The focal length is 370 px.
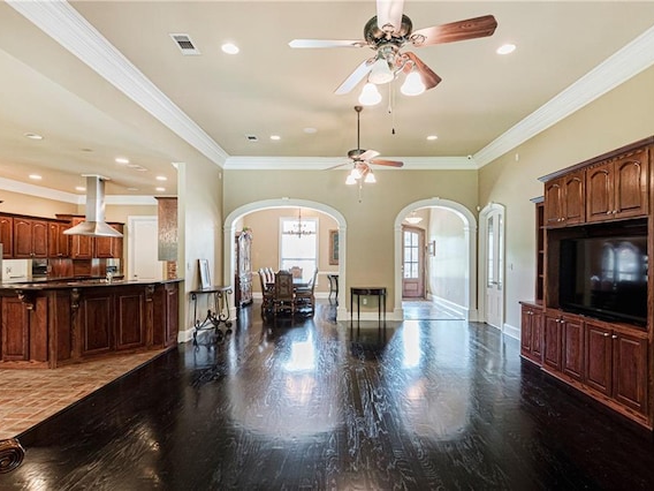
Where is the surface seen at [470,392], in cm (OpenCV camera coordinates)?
(152, 155, 383)

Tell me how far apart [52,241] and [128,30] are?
25.9 feet

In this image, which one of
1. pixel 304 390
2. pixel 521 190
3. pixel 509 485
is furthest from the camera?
pixel 521 190

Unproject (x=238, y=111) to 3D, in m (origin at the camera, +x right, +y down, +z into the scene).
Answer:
(-1.28, -1.96, 5.38)

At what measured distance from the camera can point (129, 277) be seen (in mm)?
10674

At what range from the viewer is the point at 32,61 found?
3.07 metres

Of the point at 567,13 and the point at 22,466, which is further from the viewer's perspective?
the point at 567,13

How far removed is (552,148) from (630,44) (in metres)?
1.79

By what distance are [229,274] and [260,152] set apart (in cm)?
272

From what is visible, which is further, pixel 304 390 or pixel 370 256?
pixel 370 256

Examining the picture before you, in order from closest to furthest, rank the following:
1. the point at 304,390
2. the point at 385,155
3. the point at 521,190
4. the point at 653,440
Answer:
the point at 653,440 < the point at 304,390 < the point at 521,190 < the point at 385,155

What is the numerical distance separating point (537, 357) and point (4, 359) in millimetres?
6823

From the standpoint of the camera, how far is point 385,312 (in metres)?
8.05

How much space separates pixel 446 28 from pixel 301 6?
4.42ft

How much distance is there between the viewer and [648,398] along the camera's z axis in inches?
116

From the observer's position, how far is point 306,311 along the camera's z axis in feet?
30.0

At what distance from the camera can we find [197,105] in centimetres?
519

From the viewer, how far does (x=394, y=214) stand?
8034 millimetres

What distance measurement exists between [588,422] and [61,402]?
4.86 meters

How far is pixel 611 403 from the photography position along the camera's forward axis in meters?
3.34

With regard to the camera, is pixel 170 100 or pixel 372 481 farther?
pixel 170 100

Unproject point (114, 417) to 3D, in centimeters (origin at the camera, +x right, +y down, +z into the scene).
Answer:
(-188, 153, 329)

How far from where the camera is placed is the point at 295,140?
21.9 ft
